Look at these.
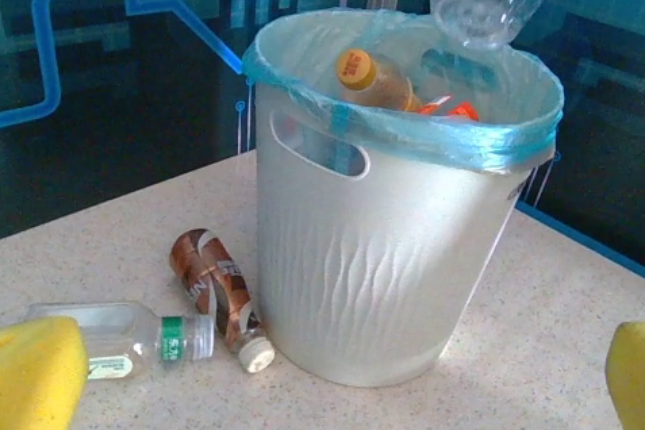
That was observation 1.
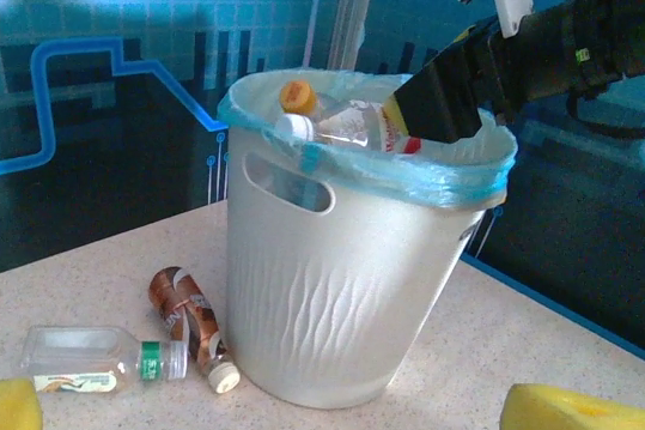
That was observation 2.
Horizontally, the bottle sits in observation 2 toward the left.
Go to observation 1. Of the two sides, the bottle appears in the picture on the left.
